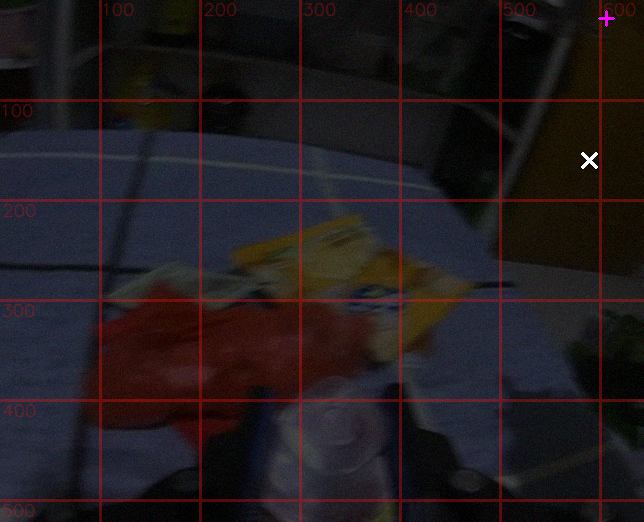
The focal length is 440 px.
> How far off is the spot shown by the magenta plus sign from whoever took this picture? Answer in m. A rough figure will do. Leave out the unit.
0.79
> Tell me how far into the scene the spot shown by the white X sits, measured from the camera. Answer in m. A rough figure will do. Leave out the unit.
1.06
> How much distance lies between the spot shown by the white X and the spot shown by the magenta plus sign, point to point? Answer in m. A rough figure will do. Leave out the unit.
0.42
